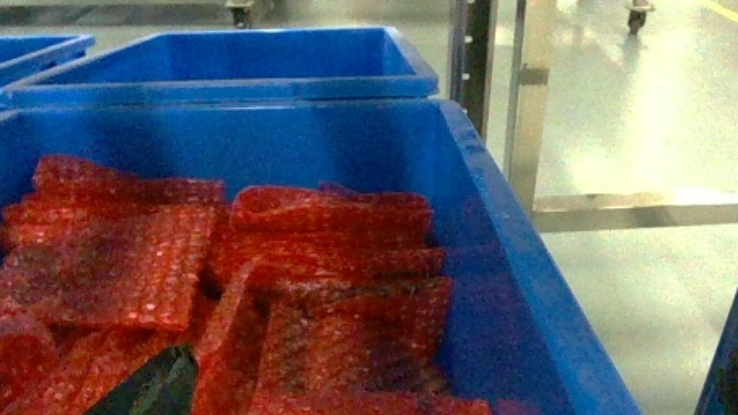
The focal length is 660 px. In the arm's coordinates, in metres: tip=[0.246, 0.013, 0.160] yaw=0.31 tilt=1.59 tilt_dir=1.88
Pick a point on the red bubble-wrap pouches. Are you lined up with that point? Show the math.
Red bubble-wrap pouches: at (320, 350)
Spot straight below the gripper: below the picture
Error right in the picture ≈ -0.053 m
Error up in the picture ≈ 0.205 m
Picture right, in the arm's axes = (cos(yaw), sin(yaw)) = (cos(0.31), sin(0.31)) = (0.952, 0.305)
Picture up, in the arm's axes = (-sin(yaw), cos(yaw)) = (-0.305, 0.952)
Move = error right * picture right + error up * picture up = -0.053 * (0.952, 0.305) + 0.205 * (-0.305, 0.952) = (-0.113, 0.179) m
New position = tip + move = (0.246, 0.013) + (-0.113, 0.179) = (0.133, 0.192) m
Distance to move = sqrt((-0.113)^2 + 0.179^2) = 0.212 m
Lined up (within 0.02 m)? 0.212 >= 0.02, so no
